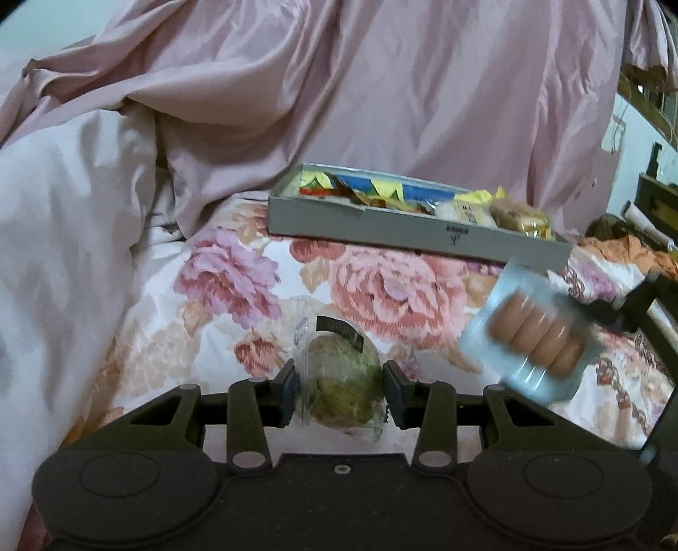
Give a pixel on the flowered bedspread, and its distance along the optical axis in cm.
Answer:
(382,288), 31.0 cm

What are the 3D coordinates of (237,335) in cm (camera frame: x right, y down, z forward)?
(-9.1, 3.7, 26.3)

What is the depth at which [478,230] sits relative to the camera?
11.41 inches

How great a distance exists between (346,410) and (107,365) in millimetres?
195

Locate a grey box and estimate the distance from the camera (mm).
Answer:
(382, 229), 293 mm

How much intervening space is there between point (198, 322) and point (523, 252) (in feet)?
1.105

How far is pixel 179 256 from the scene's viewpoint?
30.0cm

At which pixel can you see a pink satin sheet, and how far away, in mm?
(382, 85), 489 mm

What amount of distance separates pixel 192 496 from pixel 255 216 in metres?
0.317

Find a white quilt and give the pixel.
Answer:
[64,254]

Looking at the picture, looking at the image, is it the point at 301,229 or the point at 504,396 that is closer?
the point at 504,396

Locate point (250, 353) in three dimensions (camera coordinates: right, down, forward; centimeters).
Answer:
(-7.7, 5.2, 25.6)

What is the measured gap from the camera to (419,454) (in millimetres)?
61

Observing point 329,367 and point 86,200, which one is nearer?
point 329,367

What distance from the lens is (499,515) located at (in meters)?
0.040

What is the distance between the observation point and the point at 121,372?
0.689 ft

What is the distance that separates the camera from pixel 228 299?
27.4 centimetres

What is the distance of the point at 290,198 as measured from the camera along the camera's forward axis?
0.278m

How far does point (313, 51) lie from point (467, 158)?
0.380 meters

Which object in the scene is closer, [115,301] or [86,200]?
[86,200]

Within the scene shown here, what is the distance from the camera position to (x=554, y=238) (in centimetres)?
31.2
